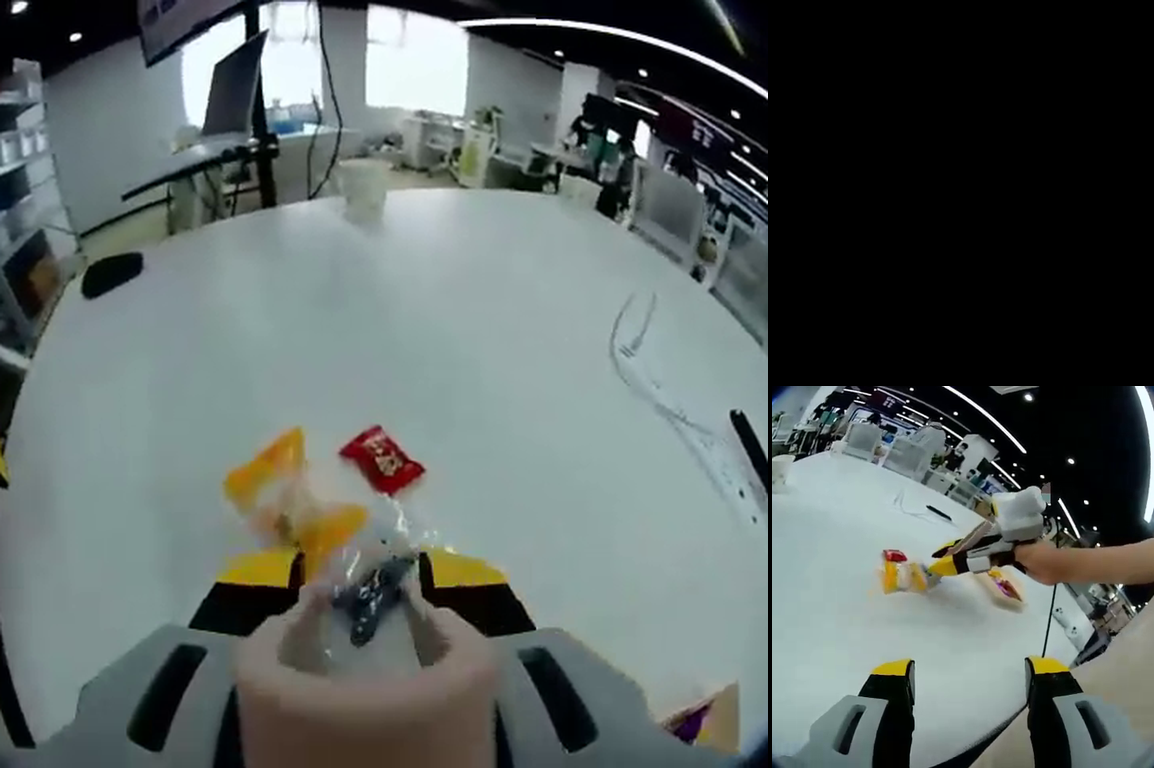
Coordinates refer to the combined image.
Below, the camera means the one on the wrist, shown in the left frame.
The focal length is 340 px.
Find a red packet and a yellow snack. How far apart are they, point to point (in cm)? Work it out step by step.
Red packet: pixel (382, 458), depth ≈ 17.7 cm
Yellow snack: pixel (286, 489), depth ≈ 15.5 cm
Difference in the image plane ≈ 4.8 cm
Depth difference = 17.7 − 15.5 = 2.2 cm
Straight-line distance = √(difference in the image plane² + depth difference²) = √(4.8² + 2.2²) = 5.3 cm
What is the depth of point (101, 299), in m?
0.32
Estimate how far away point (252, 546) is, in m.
0.16
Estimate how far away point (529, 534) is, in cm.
16.0
